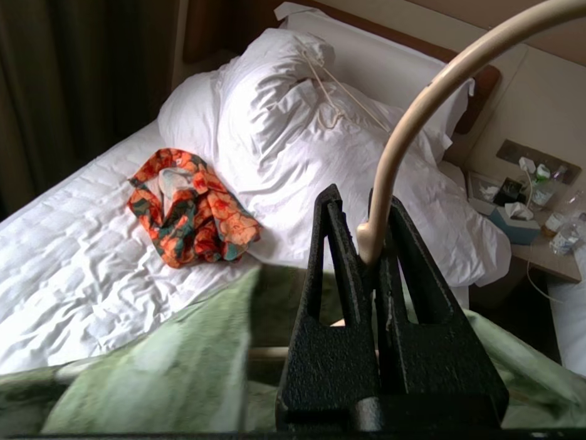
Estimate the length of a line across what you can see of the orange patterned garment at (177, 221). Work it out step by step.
True span ≈ 22.6 cm
Endpoints: (153, 243), (221, 184)
Span in the image = √((221 - 153)² + (243 - 184)²) = 90 px
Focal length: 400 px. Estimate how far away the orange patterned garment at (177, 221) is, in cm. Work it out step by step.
Depth = focal length · true span / span in the image = 400 · 22.6 / 90 = 100.4 cm
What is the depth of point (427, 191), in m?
1.097
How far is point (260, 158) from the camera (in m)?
1.036
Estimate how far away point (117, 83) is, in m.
1.929
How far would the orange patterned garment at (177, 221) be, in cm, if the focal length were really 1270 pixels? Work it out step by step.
Depth = focal length · true span / span in the image = 1270 · 22.6 / 90 = 318.9 cm
